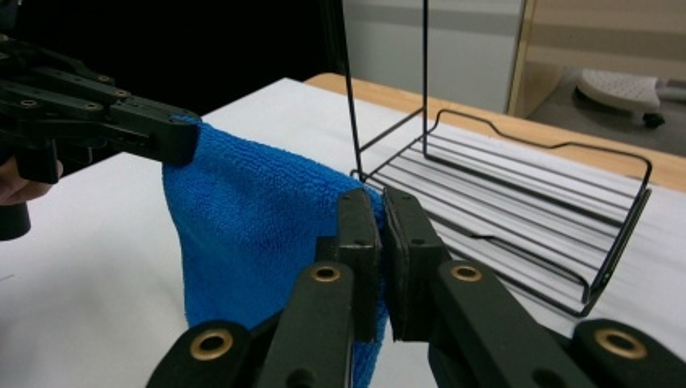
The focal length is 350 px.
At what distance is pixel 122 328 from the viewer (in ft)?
0.91

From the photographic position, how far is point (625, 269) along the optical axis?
0.853ft

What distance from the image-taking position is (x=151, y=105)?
18.1 centimetres

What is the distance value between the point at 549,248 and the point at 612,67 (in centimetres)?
122.1

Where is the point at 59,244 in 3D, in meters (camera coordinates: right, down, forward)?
(-0.299, 0.054, 0.368)

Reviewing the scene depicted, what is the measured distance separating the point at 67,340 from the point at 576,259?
15.90 inches

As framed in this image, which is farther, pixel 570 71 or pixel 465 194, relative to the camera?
pixel 570 71

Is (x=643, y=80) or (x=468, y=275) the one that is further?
(x=643, y=80)

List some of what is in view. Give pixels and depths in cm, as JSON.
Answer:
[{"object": "towel", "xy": [245, 227], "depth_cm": 15.9}]

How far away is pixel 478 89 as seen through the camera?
1506 mm

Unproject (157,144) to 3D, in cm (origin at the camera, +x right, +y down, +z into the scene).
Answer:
(-9.3, -2.5, 17.6)

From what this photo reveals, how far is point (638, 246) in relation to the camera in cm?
27.4

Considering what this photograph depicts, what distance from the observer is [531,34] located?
4.160 ft

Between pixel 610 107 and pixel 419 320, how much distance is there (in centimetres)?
193.8

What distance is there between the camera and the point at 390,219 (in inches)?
3.66

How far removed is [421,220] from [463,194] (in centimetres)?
27.8

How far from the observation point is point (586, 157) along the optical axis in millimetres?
382
